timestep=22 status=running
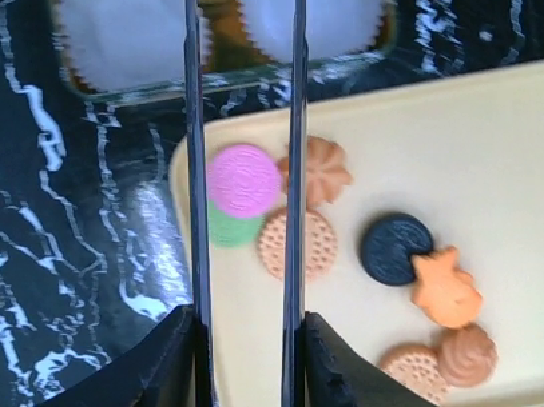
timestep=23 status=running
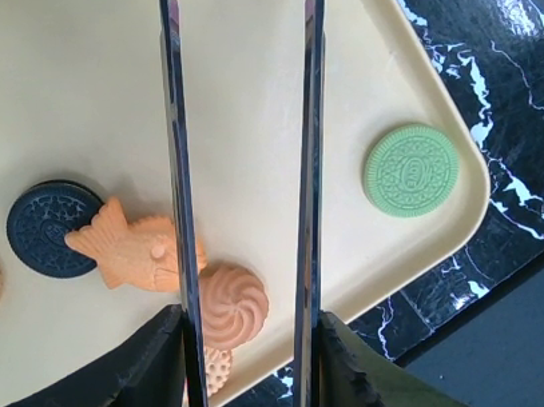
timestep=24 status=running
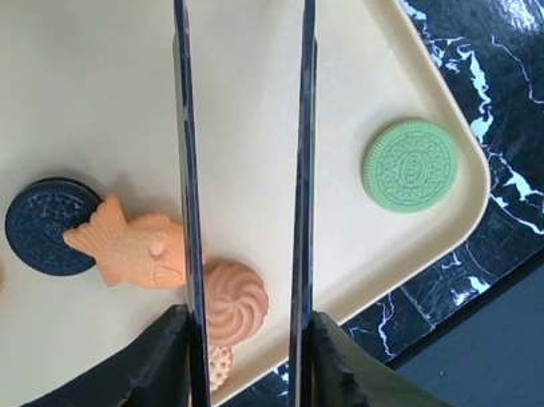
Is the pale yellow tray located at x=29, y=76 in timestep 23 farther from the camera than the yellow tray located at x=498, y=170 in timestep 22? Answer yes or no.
No.
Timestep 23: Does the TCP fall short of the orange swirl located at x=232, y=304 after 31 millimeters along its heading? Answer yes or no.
Yes.
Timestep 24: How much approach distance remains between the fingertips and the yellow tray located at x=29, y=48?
123 millimeters.
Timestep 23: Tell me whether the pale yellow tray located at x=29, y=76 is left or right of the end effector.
Left.
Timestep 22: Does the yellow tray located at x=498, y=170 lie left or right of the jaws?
Right.
